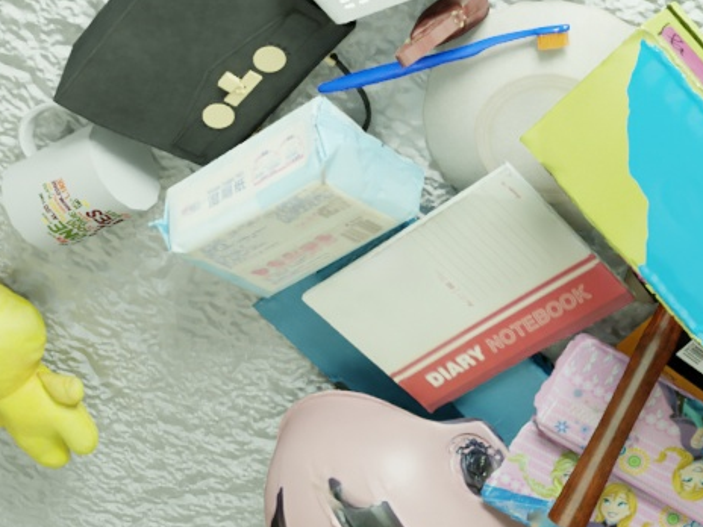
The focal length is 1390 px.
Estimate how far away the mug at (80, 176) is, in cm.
104.9
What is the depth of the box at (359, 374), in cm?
113.0
